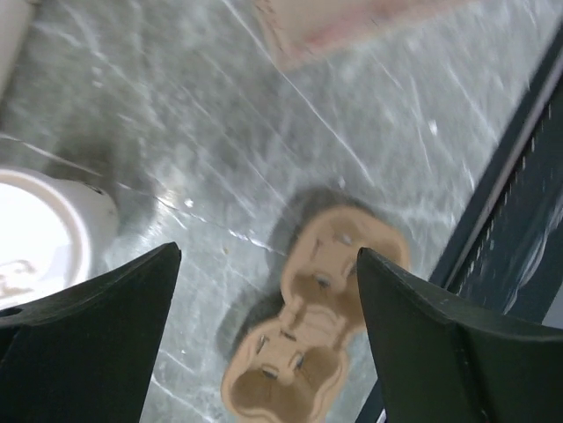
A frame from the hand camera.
front-most of the brown cardboard cup carrier at pixel [312, 326], the takeout coffee at pixel [40, 238]: The takeout coffee.
viewer distance to the surface at [431, 63]: 0.325 metres.
the surface at [464, 13] depth: 0.323 metres.
the brown cardboard cup carrier at pixel [312, 326] to the surface at [237, 167] dist: 0.154 metres.
